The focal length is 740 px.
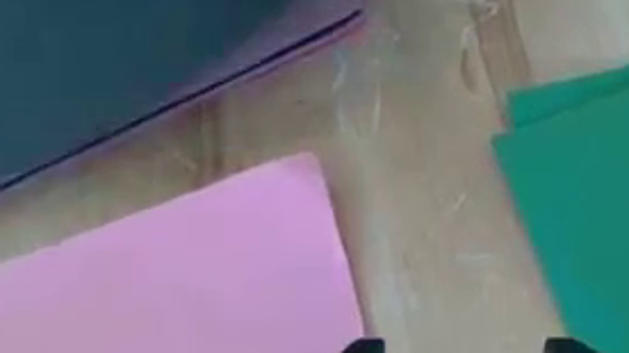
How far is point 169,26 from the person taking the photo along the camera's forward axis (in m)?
0.300

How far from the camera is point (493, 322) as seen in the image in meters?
0.203

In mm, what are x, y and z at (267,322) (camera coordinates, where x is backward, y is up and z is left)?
(-225, -45, 14)

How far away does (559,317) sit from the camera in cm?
19.7

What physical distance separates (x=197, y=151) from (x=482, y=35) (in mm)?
106

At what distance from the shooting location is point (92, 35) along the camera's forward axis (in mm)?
311

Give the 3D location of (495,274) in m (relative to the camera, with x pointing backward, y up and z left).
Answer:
(-0.210, -0.028, -0.053)

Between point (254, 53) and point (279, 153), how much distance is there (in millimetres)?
45

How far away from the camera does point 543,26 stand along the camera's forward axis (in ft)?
0.813

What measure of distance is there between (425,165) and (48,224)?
0.443 ft

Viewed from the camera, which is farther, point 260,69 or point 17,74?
point 17,74

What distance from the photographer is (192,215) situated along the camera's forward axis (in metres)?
0.254

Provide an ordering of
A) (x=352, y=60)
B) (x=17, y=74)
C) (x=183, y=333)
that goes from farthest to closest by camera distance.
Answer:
(x=17, y=74)
(x=352, y=60)
(x=183, y=333)

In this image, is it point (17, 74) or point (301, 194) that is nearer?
point (301, 194)

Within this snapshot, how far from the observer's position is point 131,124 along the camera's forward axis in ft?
0.925

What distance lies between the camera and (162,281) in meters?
0.245

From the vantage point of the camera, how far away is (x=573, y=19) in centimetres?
24.6

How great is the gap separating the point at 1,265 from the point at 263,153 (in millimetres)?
100

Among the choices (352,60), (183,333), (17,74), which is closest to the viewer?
(183,333)

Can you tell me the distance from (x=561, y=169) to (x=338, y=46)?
95 millimetres

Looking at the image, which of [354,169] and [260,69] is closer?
[354,169]

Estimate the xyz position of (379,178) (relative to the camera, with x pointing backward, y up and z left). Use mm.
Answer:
(-238, -1, -21)

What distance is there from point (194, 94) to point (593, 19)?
141mm
